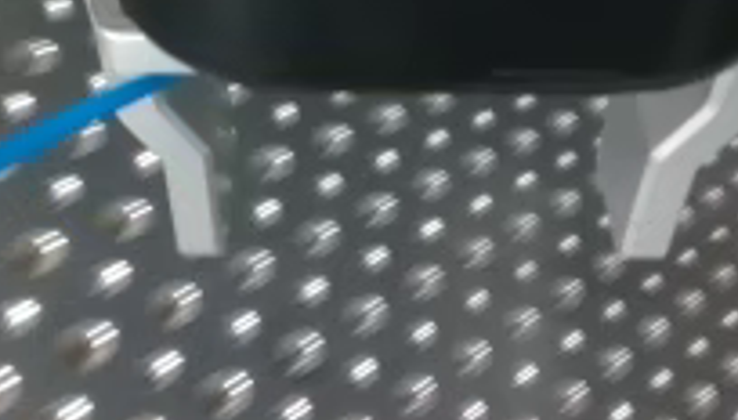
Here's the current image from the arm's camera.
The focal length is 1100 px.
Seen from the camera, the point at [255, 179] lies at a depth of 24.0 cm.
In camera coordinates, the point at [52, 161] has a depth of 21.4 cm.
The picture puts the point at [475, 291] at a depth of 26.0 cm.
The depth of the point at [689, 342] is 29.0 cm.
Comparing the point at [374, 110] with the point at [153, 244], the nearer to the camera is the point at [153, 244].
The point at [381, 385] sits 23.2 cm from the camera.
